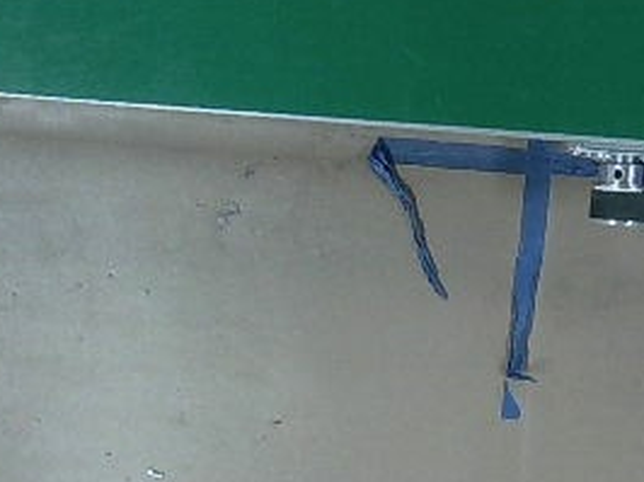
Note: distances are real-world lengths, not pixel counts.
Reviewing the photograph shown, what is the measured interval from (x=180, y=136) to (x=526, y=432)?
17.6 centimetres

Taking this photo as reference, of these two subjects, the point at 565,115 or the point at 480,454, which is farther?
the point at 480,454

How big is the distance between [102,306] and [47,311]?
2.2 cm

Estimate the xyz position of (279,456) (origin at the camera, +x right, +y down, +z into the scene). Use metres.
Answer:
(-0.017, 0.085, 0.446)

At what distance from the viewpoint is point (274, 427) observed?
1.460ft

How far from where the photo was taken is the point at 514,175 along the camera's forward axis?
16.93 inches

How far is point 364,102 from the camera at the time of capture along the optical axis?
36.4cm

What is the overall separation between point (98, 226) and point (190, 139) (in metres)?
0.049

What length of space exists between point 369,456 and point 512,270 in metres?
0.093

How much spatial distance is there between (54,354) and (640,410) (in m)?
0.231

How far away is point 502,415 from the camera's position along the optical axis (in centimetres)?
43.7

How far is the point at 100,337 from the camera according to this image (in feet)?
1.469

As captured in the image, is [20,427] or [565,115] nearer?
[565,115]

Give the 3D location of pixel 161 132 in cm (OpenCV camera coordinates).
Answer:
(-6.1, -4.1, 44.0)

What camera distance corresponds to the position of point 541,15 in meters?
0.358

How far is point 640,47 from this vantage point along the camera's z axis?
356mm

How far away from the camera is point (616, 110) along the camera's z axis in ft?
1.173

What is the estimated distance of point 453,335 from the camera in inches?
17.18

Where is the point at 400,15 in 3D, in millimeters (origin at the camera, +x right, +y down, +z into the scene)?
(25, -71, 362)

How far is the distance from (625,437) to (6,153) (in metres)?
0.264
